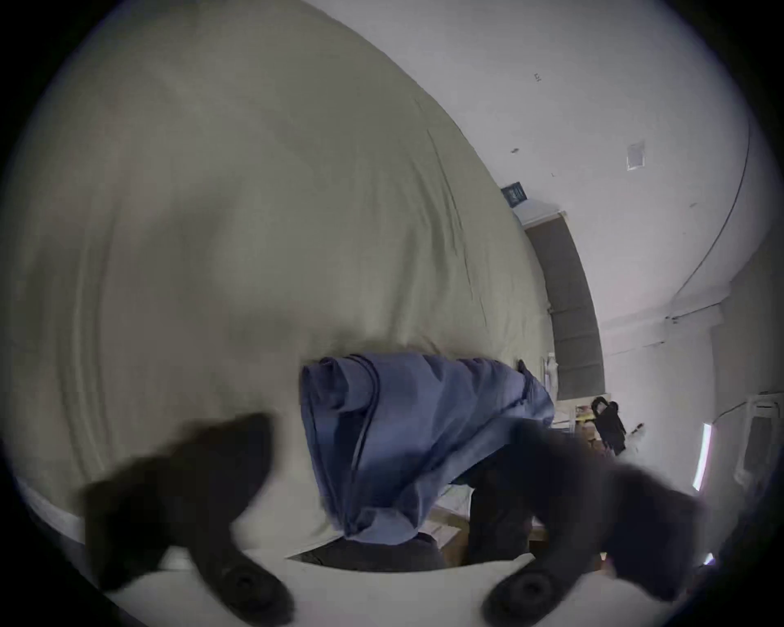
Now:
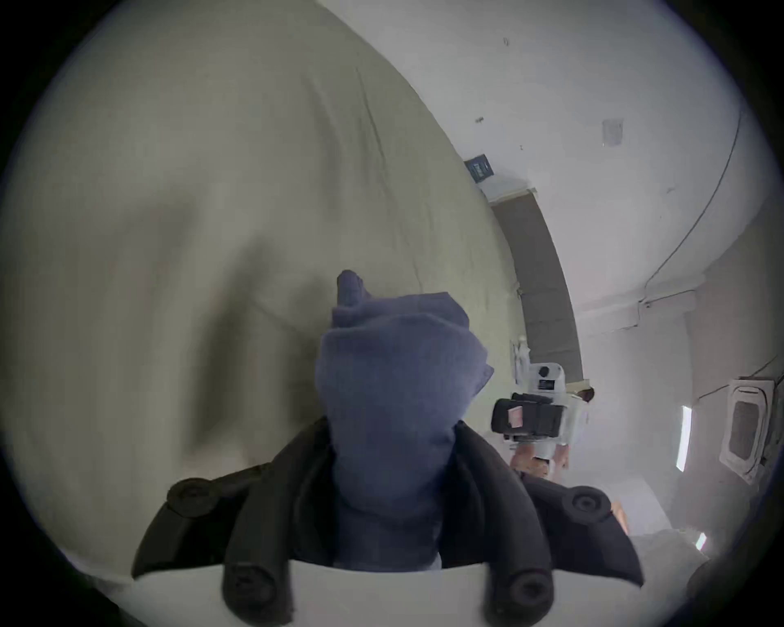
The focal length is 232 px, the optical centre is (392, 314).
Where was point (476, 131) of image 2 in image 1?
[512, 162]
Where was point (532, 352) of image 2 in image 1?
[559, 366]
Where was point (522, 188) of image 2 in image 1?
[553, 212]
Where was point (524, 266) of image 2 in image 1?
[555, 288]
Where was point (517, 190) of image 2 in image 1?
[548, 214]
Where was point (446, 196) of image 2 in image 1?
[491, 229]
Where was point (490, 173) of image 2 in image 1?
[524, 198]
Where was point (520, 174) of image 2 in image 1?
[551, 199]
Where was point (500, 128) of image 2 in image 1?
[532, 155]
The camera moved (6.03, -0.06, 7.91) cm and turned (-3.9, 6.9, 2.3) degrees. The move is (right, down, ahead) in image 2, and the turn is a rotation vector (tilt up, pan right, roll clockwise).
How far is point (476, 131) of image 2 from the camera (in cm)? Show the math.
Same point in image 1: (512, 162)
Lens distortion: too large to triangulate
Estimated depth ≈ 87.7 cm
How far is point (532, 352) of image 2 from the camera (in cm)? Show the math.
Same point in image 1: (559, 366)
Lens distortion: too large to triangulate
Estimated depth ≈ 102.9 cm
